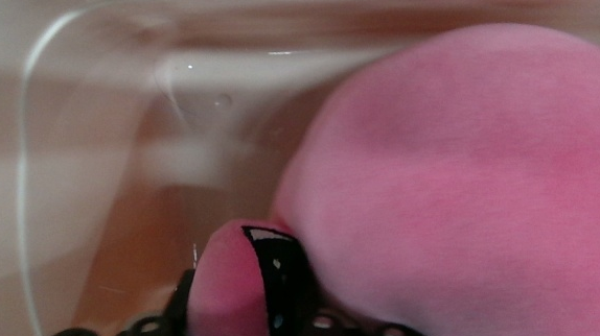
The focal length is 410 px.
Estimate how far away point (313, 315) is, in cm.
12.0
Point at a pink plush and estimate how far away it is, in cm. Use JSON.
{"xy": [251, 309], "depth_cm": 11.5}
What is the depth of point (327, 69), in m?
0.209
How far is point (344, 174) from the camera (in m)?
0.137
